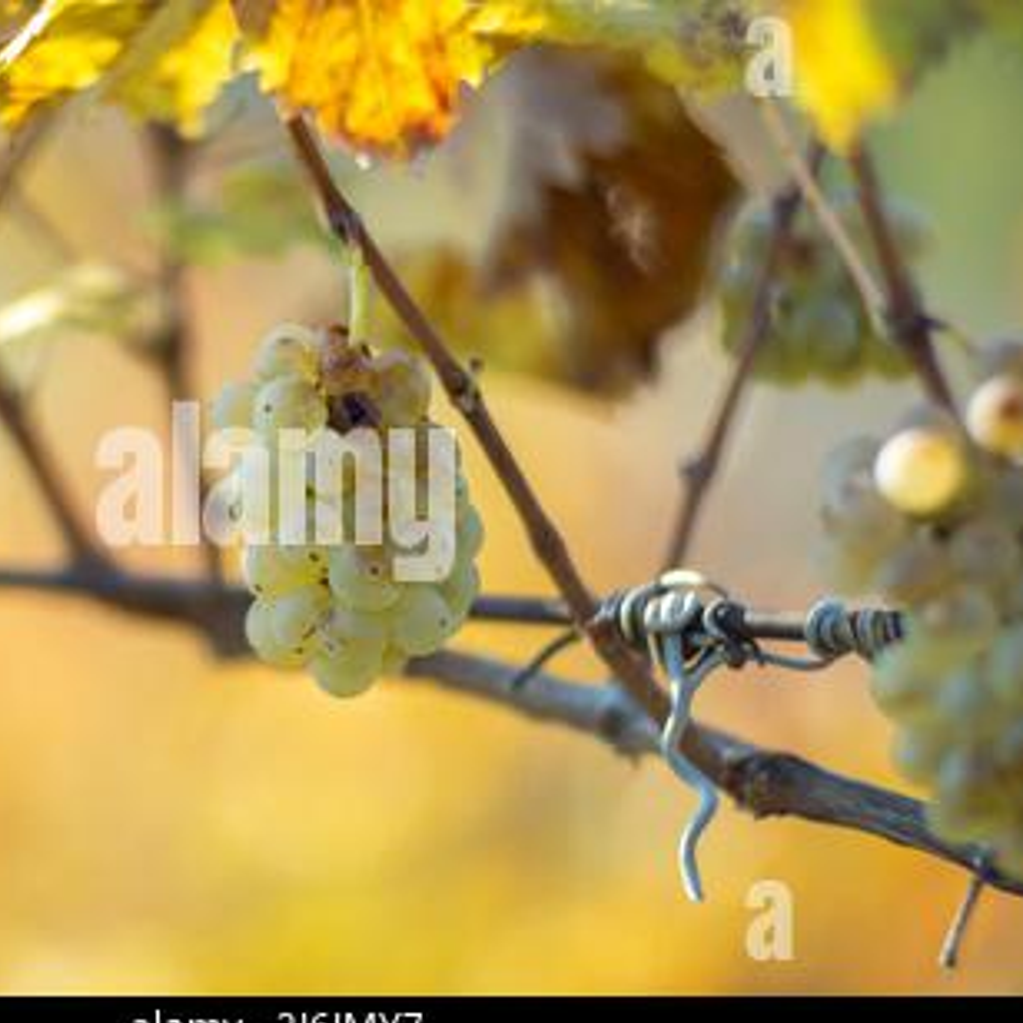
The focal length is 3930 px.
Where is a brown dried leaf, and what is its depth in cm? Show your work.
Position in the image: (589, 227)
Endpoints: (543, 373), (639, 64)
Apparent span = √((639 - 543)² + (373 - 64)²) = 324 px
Real span ≈ 8.9 cm
Depth = focal length × real span / apparent span = 3930 × 8.9 / 324 = 108.0 cm
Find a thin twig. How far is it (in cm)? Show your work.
Position in the image: (486, 430)
Endpoints: (293, 117), (692, 755)
Apparent span = √((692 - 293)² + (755 - 117)²) = 752 px
Real span ≈ 14.8 cm
Depth = focal length × real span / apparent span = 3930 × 14.8 / 752 = 77.3 cm
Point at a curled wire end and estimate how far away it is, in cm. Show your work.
Position in the image: (692, 782)
Endpoints: (679, 679), (699, 901)
Apparent span = √((699 - 679)² + (901 - 679)²) = 223 px
Real span ≈ 4.3 cm
Depth = focal length × real span / apparent span = 3930 × 4.3 / 223 = 75.8 cm
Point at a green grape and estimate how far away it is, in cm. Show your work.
Position in the image: (357, 499)
Endpoints: (310, 330), (376, 679)
Apparent span = √((376 - 310)² + (679 - 330)²) = 355 px
Real span ≈ 6.8 cm
Depth = focal length × real span / apparent span = 3930 × 6.8 / 355 = 75.3 cm
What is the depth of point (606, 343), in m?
1.104
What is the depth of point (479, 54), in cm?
77.2
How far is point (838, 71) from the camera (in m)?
0.651
